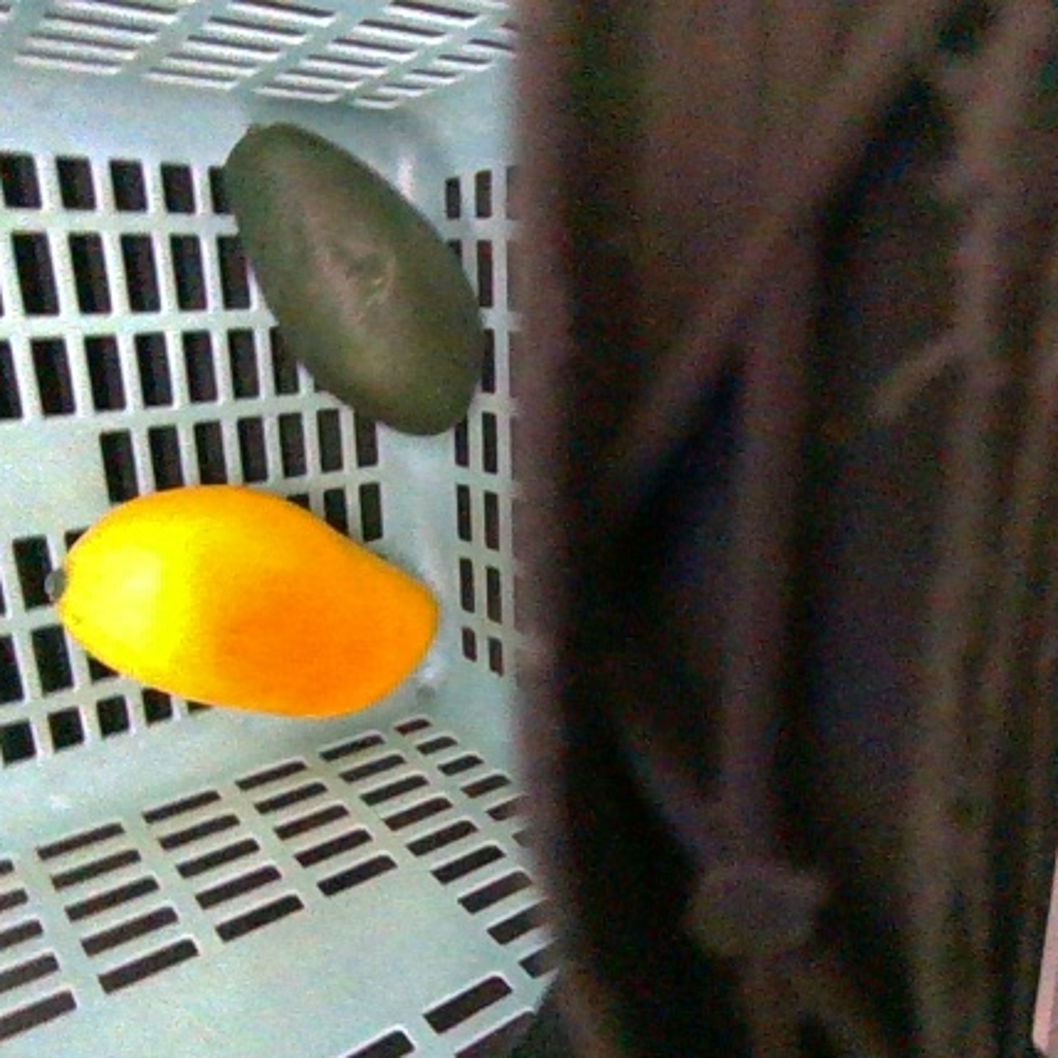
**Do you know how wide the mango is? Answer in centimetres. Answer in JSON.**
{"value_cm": 6.3}

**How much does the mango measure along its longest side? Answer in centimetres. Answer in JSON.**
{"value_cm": 10.6}

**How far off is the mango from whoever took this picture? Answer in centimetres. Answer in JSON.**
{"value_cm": 26.5}

